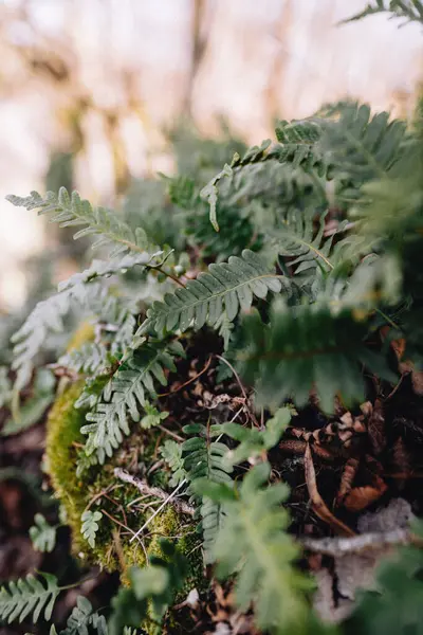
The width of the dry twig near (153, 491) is 0.7 cm.
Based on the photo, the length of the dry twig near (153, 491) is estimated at 6.4 cm.
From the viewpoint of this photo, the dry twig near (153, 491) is 33.4 cm away.
